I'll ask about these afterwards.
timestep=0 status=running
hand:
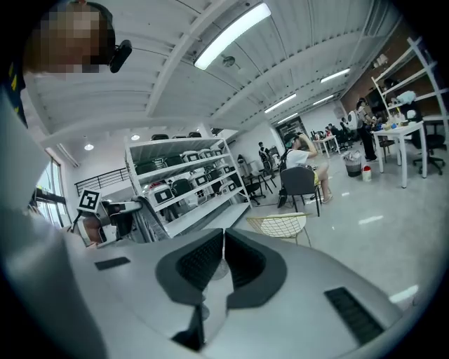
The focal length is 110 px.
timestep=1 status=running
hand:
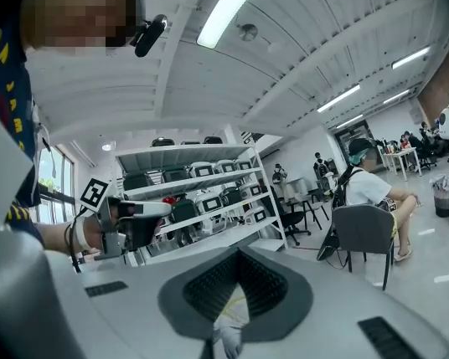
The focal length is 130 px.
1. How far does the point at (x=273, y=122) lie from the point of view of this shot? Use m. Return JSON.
{"answer_m": 3.62}
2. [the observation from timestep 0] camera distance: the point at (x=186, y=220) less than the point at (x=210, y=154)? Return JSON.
{"answer": true}
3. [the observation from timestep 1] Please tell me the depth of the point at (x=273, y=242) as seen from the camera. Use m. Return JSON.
{"answer_m": 1.93}
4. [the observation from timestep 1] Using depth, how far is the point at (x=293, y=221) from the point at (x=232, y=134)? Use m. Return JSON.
{"answer_m": 2.08}
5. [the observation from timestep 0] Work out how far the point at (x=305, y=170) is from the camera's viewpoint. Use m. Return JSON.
{"answer_m": 1.07}
